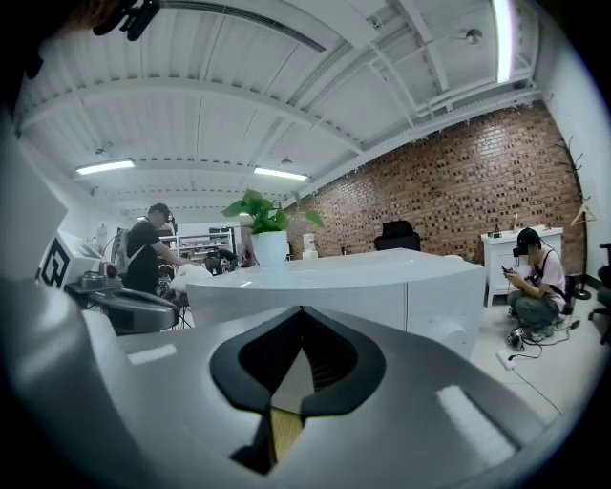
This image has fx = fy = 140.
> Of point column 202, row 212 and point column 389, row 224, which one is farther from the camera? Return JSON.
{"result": "point column 202, row 212"}
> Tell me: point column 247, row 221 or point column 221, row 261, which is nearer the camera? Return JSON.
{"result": "point column 221, row 261"}
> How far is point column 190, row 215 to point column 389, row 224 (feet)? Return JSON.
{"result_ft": 19.6}
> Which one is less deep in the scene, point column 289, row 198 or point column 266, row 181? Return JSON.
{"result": "point column 266, row 181"}
